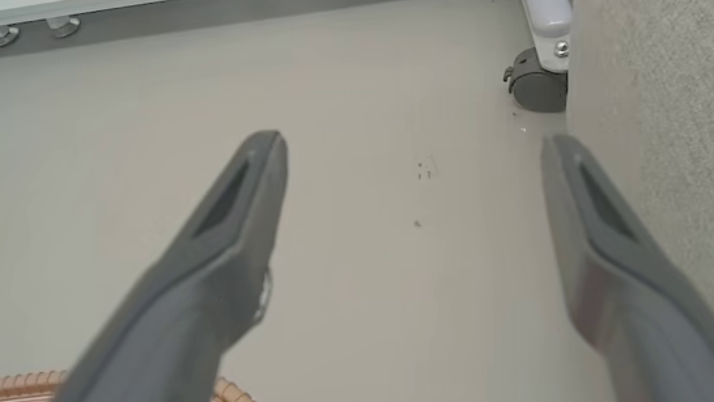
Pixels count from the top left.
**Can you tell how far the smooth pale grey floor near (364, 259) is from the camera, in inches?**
22.3 inches

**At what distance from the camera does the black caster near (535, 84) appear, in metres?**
0.594 metres

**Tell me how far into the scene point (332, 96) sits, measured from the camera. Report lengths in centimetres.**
69.9 centimetres

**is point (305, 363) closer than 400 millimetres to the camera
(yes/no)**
no

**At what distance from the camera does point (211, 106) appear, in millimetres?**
728 millimetres

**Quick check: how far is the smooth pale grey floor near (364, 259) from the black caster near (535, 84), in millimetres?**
233 millimetres

